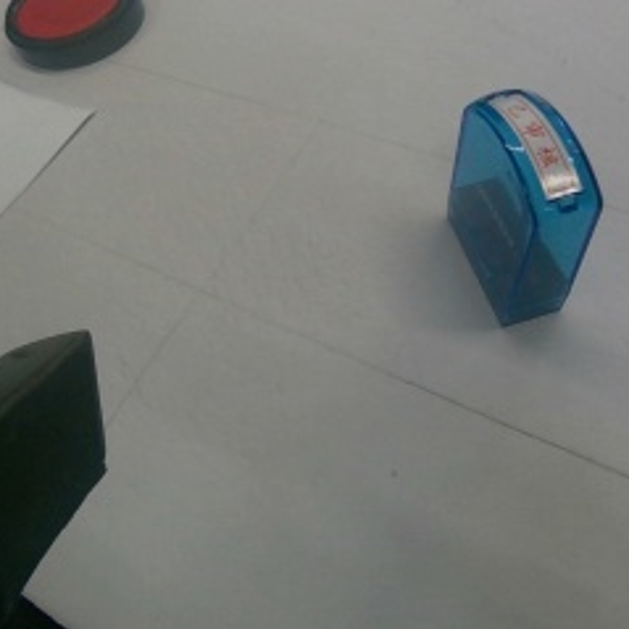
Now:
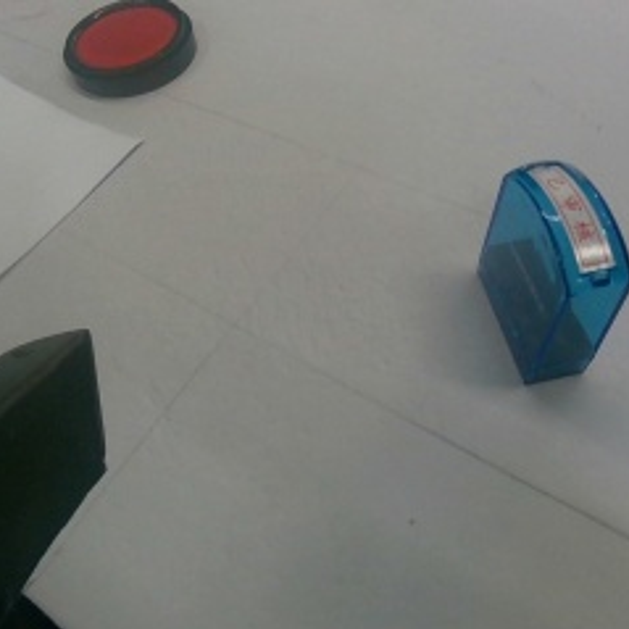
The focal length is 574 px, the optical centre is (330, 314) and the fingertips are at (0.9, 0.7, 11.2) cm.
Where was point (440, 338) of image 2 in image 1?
[413, 287]
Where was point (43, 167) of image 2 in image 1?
out of view
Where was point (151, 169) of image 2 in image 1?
[105, 140]
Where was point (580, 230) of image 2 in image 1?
[544, 156]
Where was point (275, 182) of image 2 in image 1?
[234, 143]
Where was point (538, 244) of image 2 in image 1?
[504, 179]
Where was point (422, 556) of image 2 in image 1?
[408, 508]
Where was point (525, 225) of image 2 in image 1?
[489, 160]
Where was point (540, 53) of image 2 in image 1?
out of view
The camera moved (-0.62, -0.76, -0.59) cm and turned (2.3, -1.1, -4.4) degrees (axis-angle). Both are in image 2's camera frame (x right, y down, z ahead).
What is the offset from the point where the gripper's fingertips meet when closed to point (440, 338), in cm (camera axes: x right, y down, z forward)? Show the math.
Same point in image 1: (413, 287)
Lens distortion: small
Corrected for the turn = (413, 287) rotated by (-2.3, 1.1, 4.4) degrees = (425, 317)
Parallax in y = 317 − 338 = -21 px
Pixels from centre = 317 − 314 = 3 px
Depth = (focal length × move down − pixels from centre × move ahead) / parallax = (574 × (-0.76) − 3 × (-0.59)) / (-21) = (-436.24 − (-1.77)) / (-21) = -434.47 / (-21) = 20.7 cm
Right of the camera = (x − centre x) × depth / focal length = (440 − 330) × 20.7 / 574 = 4.0 cm
Down from the camera = (y − centre y) × depth / focal length = (338 − 314) × 20.7 / 574 = 0.9 cm
Offset = (right, down, depth) − fingertips = (4.0, 0.9, 20.7) − (0.9, 0.7, 11.2) = (3.1, 0.2, 9.5) cm
Is that point where the fingertips would close? no
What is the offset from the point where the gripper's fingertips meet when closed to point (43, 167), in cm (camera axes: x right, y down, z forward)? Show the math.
Same point in image 1: out of view, so can't triangulate
Depth by eye ≈ 27.0 cm
Right of the camera = (x − centre x) × depth / focal length = (43 − 330) × 27.0 / 574 = -13.5 cm
Down from the camera = (y − centre y) × depth / focal length = (167 − 314) × 27.0 / 574 = -6.9 cm
Offset = (right, down, depth) − fingertips = (-13.5, -6.9, 27.0) − (0.9, 0.7, 11.2) = (-14.4, -7.6, 15.8) cm
Is that point where the fingertips would close? no
